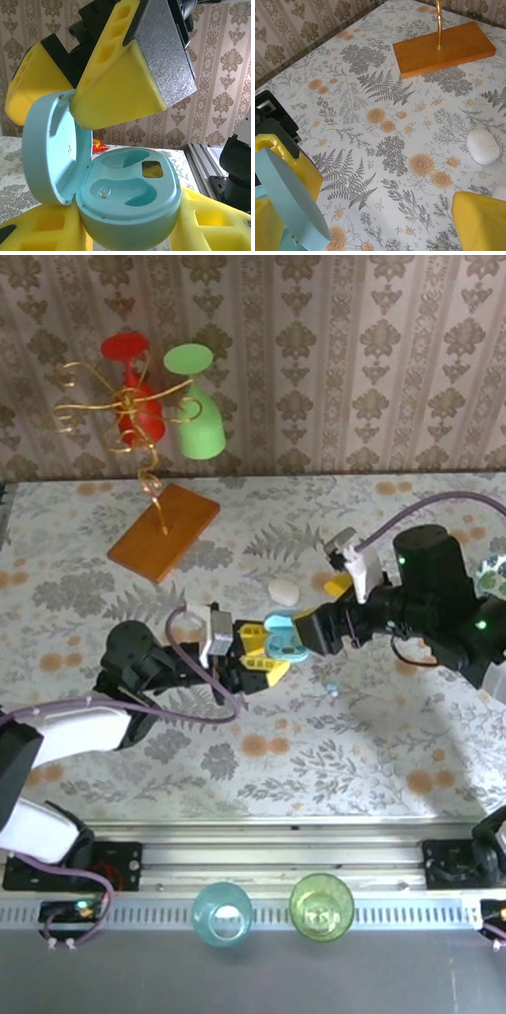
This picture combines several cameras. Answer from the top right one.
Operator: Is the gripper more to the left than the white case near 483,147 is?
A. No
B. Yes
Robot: B. Yes
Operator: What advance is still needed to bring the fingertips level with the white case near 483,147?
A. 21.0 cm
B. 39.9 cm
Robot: A. 21.0 cm
